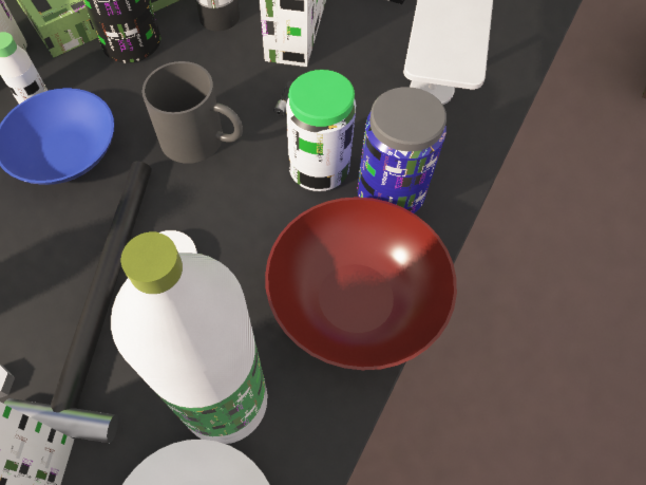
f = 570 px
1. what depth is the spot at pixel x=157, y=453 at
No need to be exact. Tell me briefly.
52cm or so.
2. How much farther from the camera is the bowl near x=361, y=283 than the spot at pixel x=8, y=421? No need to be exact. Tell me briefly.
Roughly 21cm.
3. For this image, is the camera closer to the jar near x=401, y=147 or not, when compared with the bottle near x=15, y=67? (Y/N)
Y.
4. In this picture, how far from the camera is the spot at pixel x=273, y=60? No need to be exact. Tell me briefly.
Maybe 79cm.
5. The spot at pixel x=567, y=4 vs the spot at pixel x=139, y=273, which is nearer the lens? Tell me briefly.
Should be the spot at pixel x=139, y=273.
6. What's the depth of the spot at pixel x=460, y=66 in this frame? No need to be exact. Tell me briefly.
Roughly 61cm from the viewpoint.
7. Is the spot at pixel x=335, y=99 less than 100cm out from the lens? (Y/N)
Y.
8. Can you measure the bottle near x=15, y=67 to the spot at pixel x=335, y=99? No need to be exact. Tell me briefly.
Around 42cm.
